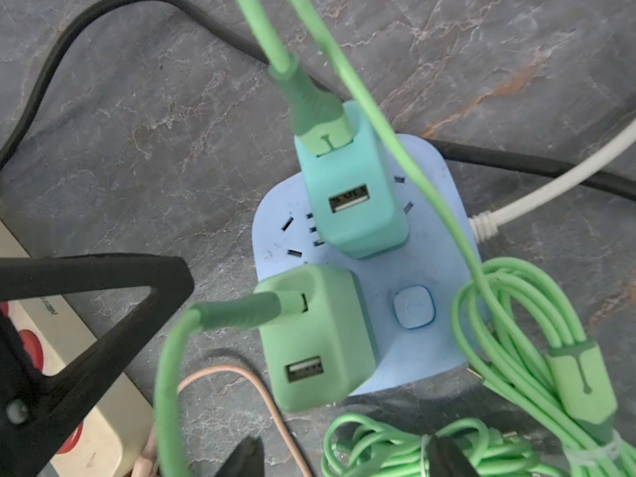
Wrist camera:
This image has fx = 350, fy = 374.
Prompt: TCP to the blue power strip, side/vertical/depth components?
Response: The arm brings its fingertips to the blue power strip by translating the gripper 1.1 inches to the right, 0.6 inches up and 2.4 inches forward.

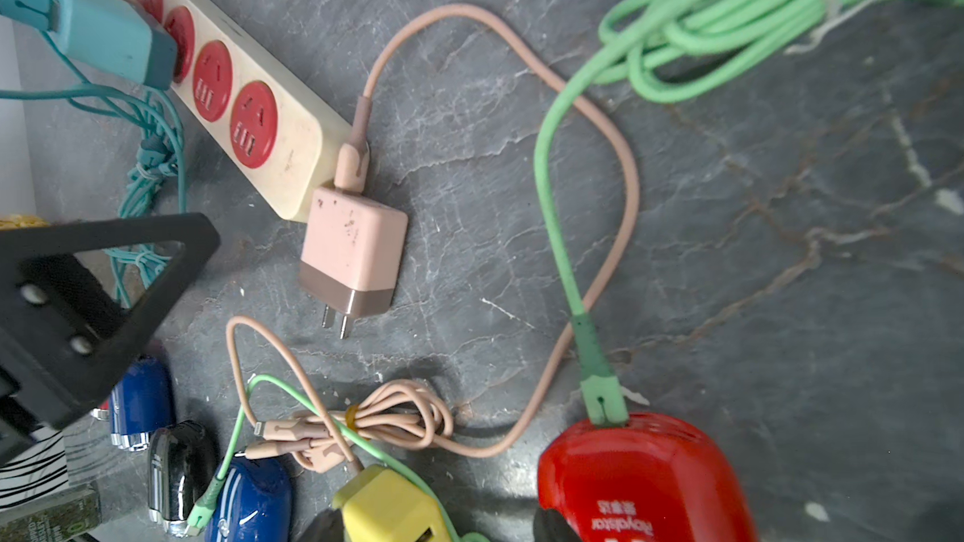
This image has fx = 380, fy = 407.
Prompt: TCP to the cream power strip, side/vertical/depth components?
Response: The arm brings its fingertips to the cream power strip by translating the gripper 3.0 inches to the left, 3.2 inches up and 5.1 inches forward.

